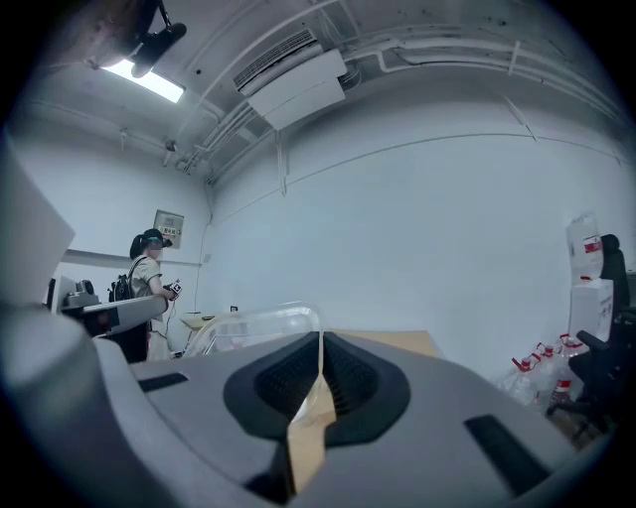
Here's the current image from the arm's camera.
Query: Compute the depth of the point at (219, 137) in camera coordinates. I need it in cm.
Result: 155.1 cm.
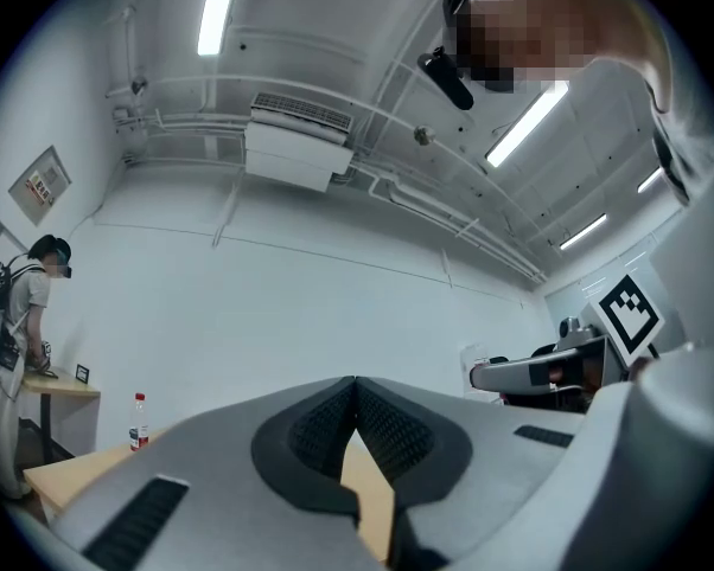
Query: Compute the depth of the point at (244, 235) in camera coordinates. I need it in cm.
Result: 143.6 cm.
